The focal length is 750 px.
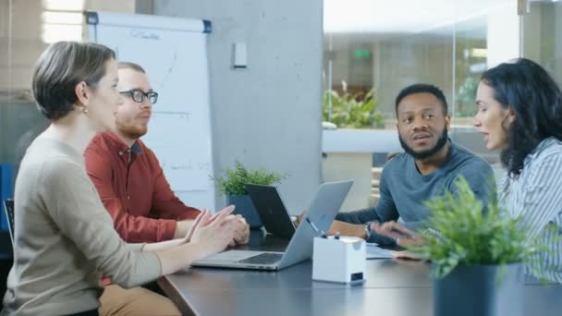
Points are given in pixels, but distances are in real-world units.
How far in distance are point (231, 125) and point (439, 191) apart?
83.2 inches

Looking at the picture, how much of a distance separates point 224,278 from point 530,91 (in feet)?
3.59

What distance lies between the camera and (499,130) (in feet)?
7.73

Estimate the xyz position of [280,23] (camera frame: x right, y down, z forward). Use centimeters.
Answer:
(0, -86, 481)

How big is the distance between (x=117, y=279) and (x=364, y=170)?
14.6 ft

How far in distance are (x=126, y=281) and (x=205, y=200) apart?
250 cm

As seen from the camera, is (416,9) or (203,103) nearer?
(203,103)

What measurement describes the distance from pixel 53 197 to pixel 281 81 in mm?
3105

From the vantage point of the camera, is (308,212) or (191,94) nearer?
(308,212)

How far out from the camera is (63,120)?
2014 millimetres

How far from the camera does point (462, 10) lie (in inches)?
243

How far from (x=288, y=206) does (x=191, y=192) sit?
31.1 inches

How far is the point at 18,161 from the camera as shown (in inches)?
188

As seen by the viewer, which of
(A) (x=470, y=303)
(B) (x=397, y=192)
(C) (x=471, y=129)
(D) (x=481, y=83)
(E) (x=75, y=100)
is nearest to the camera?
(A) (x=470, y=303)

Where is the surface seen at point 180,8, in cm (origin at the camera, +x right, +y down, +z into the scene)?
(-61, -91, 457)

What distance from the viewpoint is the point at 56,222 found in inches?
72.5

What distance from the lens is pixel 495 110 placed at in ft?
7.72

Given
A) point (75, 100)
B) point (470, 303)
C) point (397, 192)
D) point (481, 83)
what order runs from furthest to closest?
point (397, 192) → point (481, 83) → point (75, 100) → point (470, 303)

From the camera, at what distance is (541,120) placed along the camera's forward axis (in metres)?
2.27

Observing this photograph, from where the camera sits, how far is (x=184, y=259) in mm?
2010

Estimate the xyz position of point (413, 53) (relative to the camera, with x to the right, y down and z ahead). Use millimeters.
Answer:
(1166, -923, 6621)

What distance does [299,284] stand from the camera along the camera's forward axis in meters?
1.84
